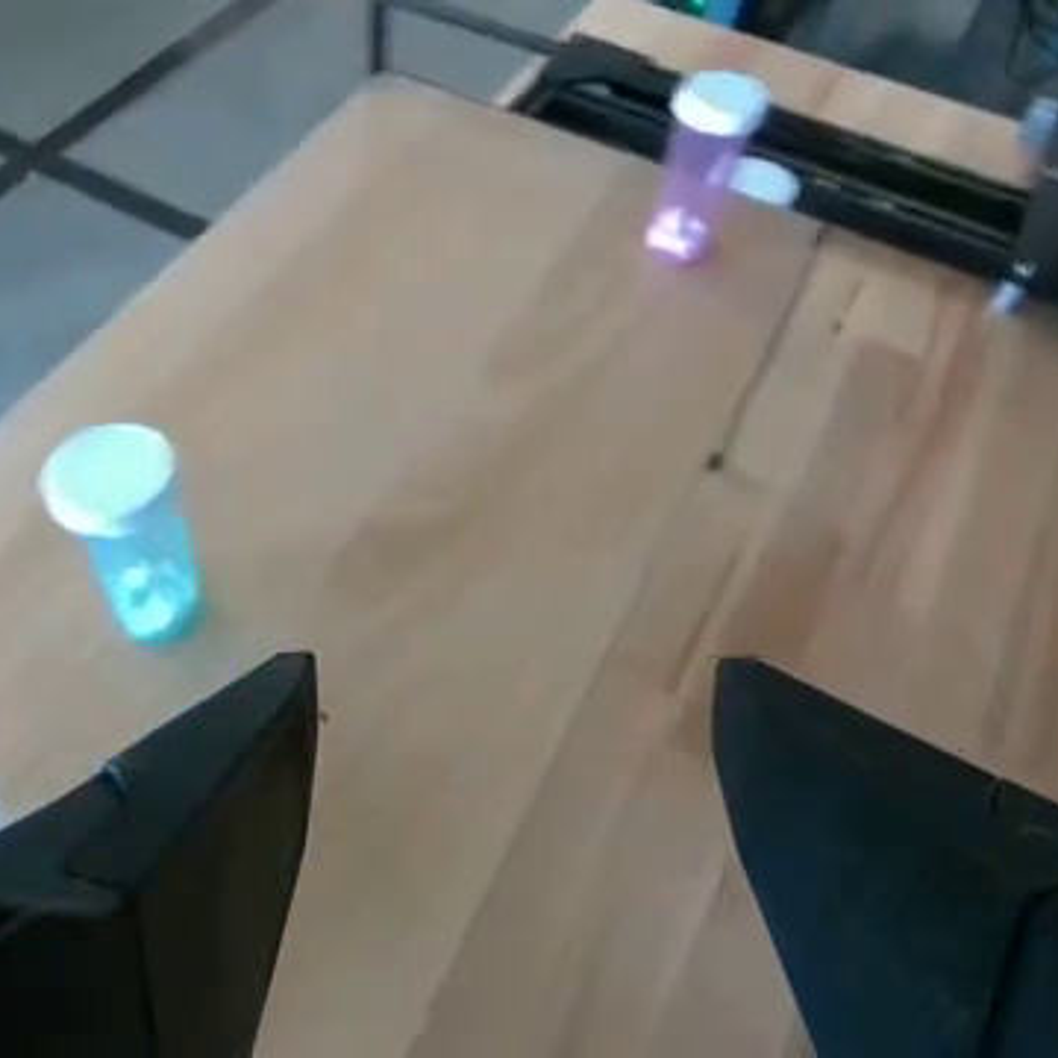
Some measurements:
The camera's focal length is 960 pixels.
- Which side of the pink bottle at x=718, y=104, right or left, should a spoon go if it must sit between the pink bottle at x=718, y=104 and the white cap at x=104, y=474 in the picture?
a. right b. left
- b
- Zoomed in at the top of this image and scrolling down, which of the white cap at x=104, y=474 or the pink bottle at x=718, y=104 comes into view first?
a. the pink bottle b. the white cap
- a
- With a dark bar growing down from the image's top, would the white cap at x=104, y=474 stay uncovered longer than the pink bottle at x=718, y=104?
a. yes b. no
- a
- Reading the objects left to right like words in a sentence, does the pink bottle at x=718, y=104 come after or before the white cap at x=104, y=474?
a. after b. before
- a
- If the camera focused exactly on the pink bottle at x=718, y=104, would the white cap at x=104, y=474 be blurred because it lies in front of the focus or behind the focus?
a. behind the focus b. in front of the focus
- b
